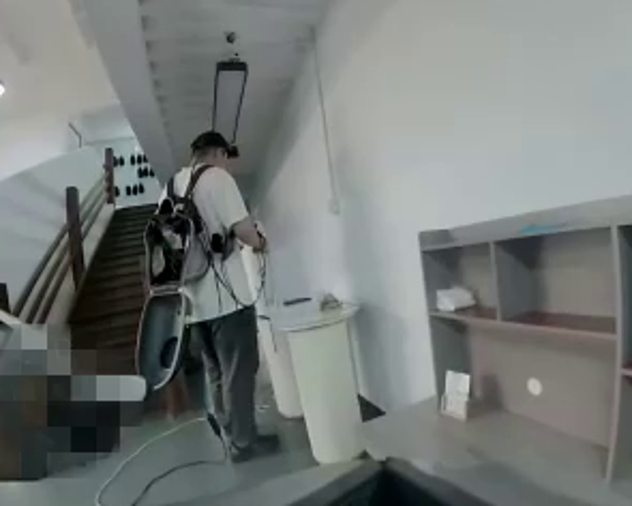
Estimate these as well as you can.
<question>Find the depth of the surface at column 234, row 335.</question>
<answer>1.5 m</answer>
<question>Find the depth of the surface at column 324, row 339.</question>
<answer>1.4 m</answer>
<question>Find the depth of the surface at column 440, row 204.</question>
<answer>1.1 m</answer>
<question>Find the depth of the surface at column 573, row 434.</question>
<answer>0.6 m</answer>
